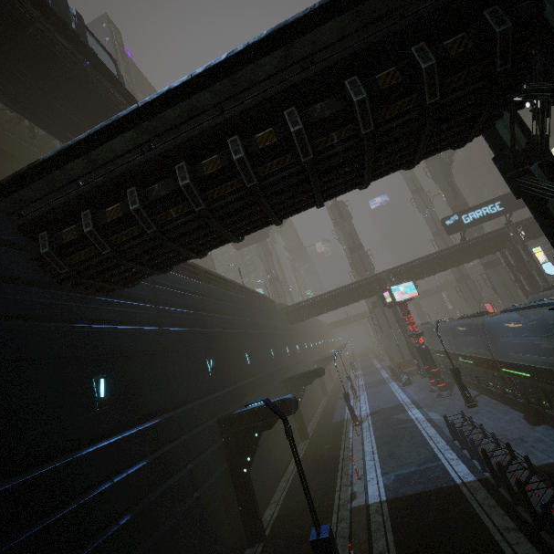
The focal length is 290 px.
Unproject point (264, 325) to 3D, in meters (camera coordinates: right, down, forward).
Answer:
(-1.14, 4.22, 25.50)

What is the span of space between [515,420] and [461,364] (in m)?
13.5

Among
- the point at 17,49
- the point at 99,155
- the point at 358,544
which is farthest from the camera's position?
the point at 17,49

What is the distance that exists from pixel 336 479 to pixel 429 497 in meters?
5.19

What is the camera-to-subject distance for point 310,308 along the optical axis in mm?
35244

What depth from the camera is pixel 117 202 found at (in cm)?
722

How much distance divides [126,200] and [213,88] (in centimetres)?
320

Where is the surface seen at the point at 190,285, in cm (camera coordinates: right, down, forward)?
(-455, 43, 1522)

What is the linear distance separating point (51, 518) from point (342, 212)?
4642 centimetres

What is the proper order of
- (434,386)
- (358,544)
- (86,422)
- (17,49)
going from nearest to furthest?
(86,422)
(358,544)
(17,49)
(434,386)

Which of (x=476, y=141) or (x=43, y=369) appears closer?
(x=43, y=369)

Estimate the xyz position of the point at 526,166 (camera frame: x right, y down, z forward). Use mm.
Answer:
(6404, -2843, 7587)

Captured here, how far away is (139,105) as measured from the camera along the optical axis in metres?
5.89

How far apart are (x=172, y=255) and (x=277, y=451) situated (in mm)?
15851

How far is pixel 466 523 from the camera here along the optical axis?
923 cm

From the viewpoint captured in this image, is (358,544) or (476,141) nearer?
(358,544)

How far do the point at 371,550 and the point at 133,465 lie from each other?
799 centimetres

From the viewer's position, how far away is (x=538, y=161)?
7.54 m

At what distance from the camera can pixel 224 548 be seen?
10620mm

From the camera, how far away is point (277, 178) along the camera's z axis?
22.0 feet

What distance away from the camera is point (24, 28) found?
12679 millimetres

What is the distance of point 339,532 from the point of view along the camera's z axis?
35.4ft

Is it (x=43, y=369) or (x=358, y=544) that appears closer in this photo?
(x=43, y=369)
